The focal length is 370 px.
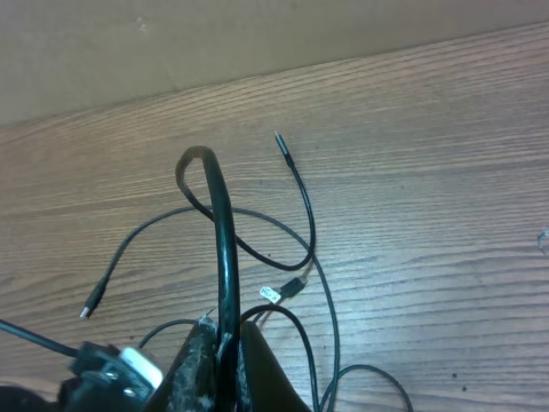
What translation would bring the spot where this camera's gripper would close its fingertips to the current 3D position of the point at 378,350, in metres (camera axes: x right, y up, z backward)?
(0.102, -0.096, -0.251)

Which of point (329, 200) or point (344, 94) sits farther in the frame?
point (344, 94)

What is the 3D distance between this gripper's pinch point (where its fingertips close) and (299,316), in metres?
0.29

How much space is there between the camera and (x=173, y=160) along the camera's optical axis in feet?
1.54

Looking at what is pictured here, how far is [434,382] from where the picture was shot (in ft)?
1.08

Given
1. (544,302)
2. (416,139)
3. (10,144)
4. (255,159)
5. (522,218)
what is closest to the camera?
(544,302)

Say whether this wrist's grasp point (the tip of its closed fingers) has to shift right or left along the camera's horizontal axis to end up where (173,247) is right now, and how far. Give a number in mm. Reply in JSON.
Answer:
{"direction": "left", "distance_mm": 108}

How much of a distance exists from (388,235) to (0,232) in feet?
1.66

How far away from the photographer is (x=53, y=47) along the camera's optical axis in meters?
0.43

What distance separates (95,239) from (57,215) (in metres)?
0.08

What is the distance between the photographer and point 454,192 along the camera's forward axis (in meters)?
0.39

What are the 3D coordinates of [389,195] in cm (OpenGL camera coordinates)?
(11.7, 1.1, -39.8)

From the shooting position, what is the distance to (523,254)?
0.35 m

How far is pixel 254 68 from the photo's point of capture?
0.48m

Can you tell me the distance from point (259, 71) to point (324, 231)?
0.779 ft

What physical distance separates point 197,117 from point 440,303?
354 mm

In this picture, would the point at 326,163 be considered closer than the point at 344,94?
Yes

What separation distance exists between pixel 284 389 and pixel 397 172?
0.37 metres

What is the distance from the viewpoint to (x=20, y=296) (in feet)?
1.44

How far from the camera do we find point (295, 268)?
0.39 meters

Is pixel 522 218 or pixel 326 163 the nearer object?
pixel 522 218

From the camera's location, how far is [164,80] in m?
0.50

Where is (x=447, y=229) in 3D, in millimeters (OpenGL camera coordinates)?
(165, -22, -374)

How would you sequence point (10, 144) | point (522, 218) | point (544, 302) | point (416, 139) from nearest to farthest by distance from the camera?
point (544, 302), point (522, 218), point (416, 139), point (10, 144)

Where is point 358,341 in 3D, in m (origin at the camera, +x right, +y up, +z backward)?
(0.076, -0.125, -0.351)

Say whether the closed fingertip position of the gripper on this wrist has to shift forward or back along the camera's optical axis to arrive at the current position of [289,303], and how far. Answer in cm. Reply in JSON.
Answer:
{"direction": "forward", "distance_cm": 28.1}

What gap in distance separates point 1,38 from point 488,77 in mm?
569
